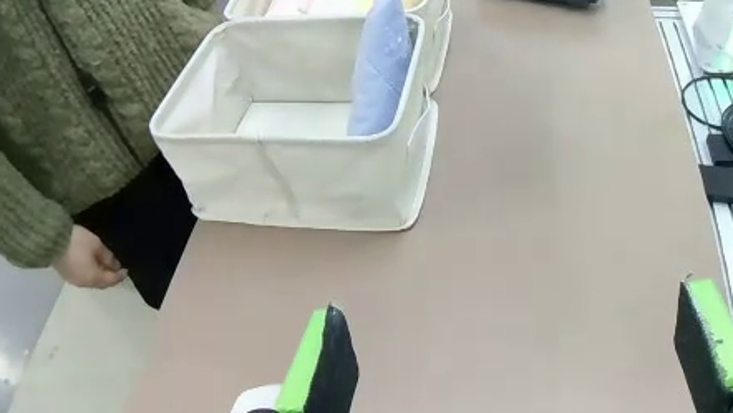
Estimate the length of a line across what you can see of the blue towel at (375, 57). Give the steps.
Physical size ≈ 5.8 cm
Opposite edges: (357, 54), (409, 65)
Apparent size = √((409 − 357)² + (65 − 54)²) = 53 px
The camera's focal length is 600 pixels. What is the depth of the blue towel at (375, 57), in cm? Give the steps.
Distance = focal length × physical size ÷ apparent size = 600 × 5.8 ÷ 53 = 65.7 cm
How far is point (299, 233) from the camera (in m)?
0.656
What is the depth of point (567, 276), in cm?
59.1
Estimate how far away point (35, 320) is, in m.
1.556
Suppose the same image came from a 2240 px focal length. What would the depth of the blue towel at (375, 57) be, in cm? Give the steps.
Distance = focal length × physical size ÷ apparent size = 2240 × 5.8 ÷ 53 = 245.1 cm
